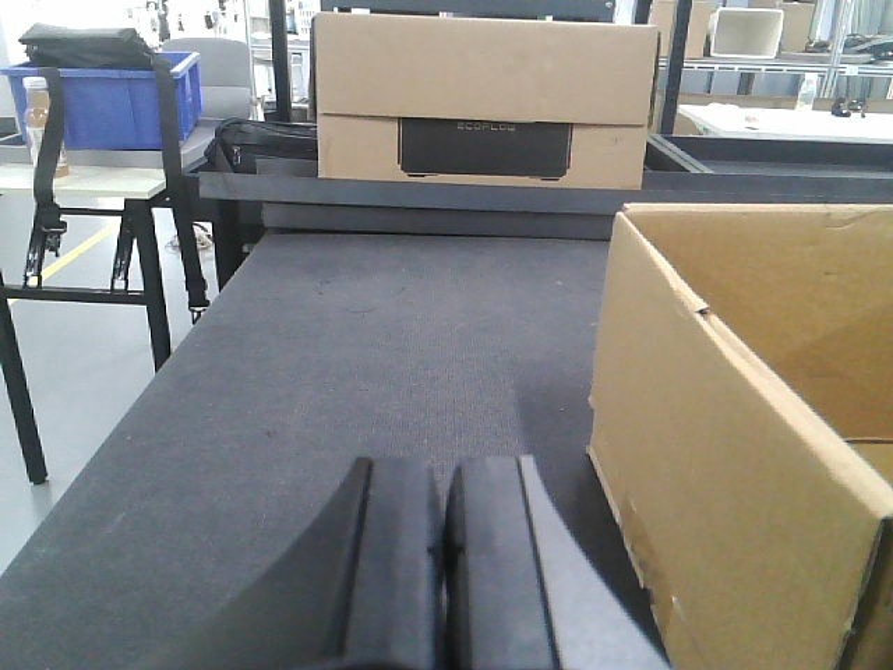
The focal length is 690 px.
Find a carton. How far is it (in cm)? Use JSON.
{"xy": [429, 98], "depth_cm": 93.0}
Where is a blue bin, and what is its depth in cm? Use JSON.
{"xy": [109, 103], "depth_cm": 134.8}
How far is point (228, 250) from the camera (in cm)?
108.5
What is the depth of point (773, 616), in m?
0.257
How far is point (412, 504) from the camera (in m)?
0.087
